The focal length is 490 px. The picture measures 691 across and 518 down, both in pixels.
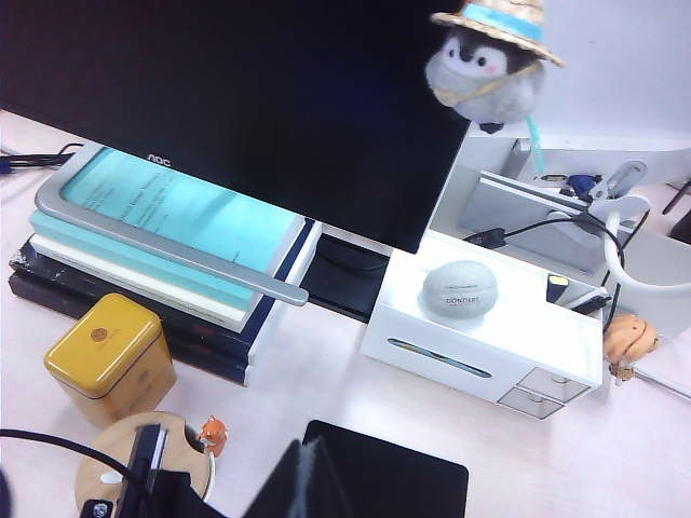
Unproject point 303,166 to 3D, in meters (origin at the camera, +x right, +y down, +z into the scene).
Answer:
(-0.041, -0.078, 0.423)

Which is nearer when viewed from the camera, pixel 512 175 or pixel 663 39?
pixel 663 39

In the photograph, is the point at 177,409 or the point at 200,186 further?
the point at 200,186

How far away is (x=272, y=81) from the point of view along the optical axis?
0.367m

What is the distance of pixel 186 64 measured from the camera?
38.0cm

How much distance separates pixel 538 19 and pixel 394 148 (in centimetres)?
14.2

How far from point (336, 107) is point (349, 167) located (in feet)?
0.183

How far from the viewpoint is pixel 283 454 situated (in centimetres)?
51.3

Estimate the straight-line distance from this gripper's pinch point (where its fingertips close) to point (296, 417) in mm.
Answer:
467

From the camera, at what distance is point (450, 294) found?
1.573 ft

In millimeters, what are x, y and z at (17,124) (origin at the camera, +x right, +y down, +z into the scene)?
(-494, -196, 728)

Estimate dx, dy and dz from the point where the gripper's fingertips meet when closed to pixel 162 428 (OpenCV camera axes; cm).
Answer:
(-10.5, 6.6, 20.1)

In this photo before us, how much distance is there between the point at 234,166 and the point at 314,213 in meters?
0.084

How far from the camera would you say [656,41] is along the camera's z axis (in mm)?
522

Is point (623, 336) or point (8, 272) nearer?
point (623, 336)

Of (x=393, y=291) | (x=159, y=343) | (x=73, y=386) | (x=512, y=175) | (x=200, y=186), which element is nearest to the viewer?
(x=73, y=386)

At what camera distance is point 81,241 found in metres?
0.524

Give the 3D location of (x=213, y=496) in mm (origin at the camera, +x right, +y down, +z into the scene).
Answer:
(-135, 233, 480)

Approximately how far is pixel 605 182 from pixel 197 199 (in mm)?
467

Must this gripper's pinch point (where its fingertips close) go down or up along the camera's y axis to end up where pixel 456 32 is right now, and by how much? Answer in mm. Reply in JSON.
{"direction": "up", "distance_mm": 156}

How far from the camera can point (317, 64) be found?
0.344 metres

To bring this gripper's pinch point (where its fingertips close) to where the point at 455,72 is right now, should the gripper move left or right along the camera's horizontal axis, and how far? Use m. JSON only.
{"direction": "right", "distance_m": 0.065}

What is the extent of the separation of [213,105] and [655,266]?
52.2 centimetres

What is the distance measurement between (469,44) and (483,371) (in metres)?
0.377

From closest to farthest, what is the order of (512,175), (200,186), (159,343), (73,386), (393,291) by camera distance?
1. (73,386)
2. (159,343)
3. (393,291)
4. (200,186)
5. (512,175)

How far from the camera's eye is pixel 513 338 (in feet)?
1.644

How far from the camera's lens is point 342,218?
456 mm
